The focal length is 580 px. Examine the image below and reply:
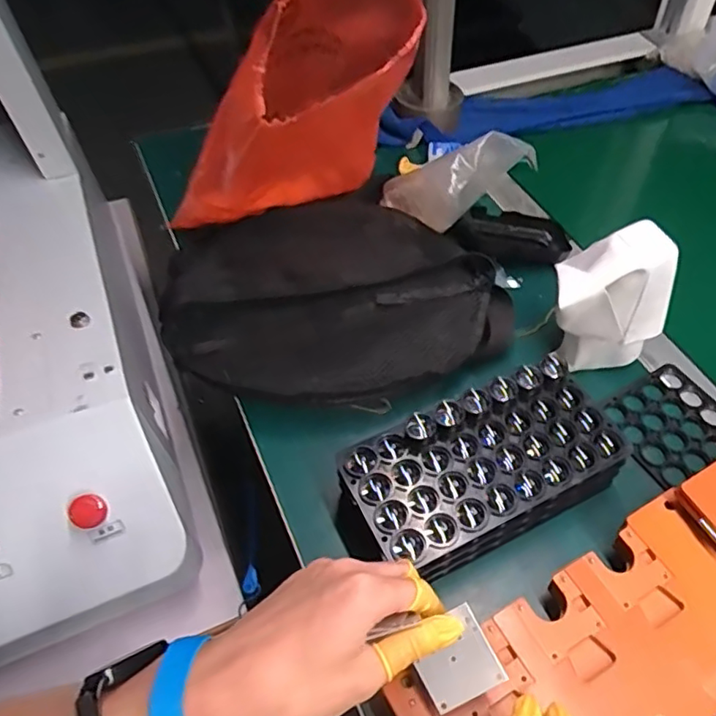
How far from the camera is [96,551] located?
54.3 cm

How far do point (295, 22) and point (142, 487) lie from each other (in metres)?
0.43

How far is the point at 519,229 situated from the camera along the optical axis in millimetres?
613

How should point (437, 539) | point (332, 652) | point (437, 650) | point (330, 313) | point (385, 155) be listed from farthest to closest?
1. point (385, 155)
2. point (330, 313)
3. point (437, 539)
4. point (437, 650)
5. point (332, 652)

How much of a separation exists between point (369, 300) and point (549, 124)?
0.45 m

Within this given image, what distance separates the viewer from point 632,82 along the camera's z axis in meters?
0.88

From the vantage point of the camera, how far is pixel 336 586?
0.985ft

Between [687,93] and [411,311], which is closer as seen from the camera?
[411,311]

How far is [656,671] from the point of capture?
1.061 ft

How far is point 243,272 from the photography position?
538mm

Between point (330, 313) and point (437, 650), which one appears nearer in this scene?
point (437, 650)

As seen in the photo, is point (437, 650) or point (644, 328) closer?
point (437, 650)

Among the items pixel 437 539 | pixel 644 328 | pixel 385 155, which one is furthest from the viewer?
pixel 385 155

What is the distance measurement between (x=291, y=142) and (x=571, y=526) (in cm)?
36.6

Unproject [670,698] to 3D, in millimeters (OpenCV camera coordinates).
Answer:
(185, 202, 312)

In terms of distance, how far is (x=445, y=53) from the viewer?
0.72 metres

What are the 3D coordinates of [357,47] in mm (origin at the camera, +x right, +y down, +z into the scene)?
(3, -306, 611)

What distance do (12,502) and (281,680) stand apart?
1.182ft

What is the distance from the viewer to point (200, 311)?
54.2cm

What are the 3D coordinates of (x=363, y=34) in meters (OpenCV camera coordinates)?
(0.009, -0.314, 0.602)

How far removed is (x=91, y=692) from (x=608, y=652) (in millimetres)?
292

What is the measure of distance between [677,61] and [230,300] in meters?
0.75

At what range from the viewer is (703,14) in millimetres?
898
